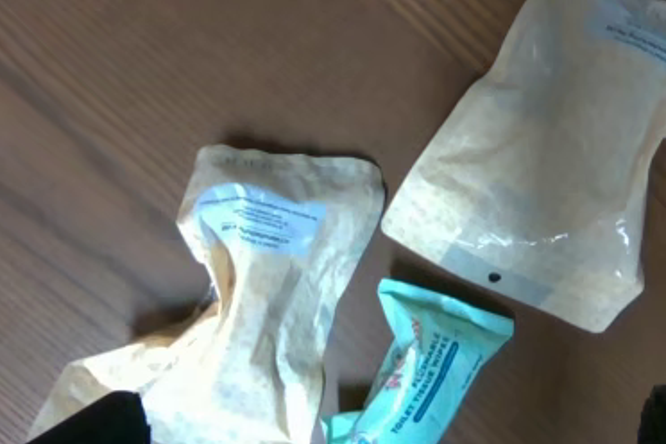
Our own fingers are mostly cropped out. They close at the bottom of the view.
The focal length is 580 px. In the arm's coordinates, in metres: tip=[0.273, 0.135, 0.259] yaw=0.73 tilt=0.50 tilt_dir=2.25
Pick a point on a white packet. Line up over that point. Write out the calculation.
White packet: pixel (614, 76)
Going straight down, the gripper lands at: (343, 293)
Gap right in the picture ≈ 0.150 m
Gap up in the picture ≈ 0.127 m
Picture right, in the arm's axes = (cos(yaw), sin(yaw)) = (cos(0.73), sin(0.73)) = (0.745, 0.667)
Picture up, in the arm's axes = (-sin(yaw), cos(yaw)) = (-0.667, 0.745)
Move = gap right × picture right + gap up × picture up = 0.150 × (0.745, 0.667) + 0.127 × (-0.667, 0.745) = (0.027, 0.195) m
New position = tip + move = (0.273, 0.135) + (0.027, 0.195) = (0.300, 0.330) m
Length of the move = √(0.027² + 0.195²) = 0.197 m
Lined up before moving (within 0.02 m)? 0.197 ≥ 0.02, so no
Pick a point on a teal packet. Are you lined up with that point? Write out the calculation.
Teal packet: pixel (384, 435)
Going straight down, the gripper lands at: (343, 293)
Gap right in the picture ≈ 0.023 m
Gap up in the picture ≈ -0.076 m
Picture right, in the arm's axes = (cos(yaw), sin(yaw)) = (cos(0.73), sin(0.73)) = (0.745, 0.667)
Picture up, in the arm's axes = (-sin(yaw), cos(yaw)) = (-0.667, 0.745)
Move = gap right × picture right + gap up × picture up = 0.023 × (0.745, 0.667) + (-0.076) × (-0.667, 0.745) = (0.068, -0.041) m
New position = tip + move = (0.273, 0.135) + (0.068, -0.041) = (0.341, 0.094) m
Length of the move = √(0.068² + (-0.041)²) = 0.079 m
Lined up (within 0.02 m)? 0.079 ≥ 0.02, so no
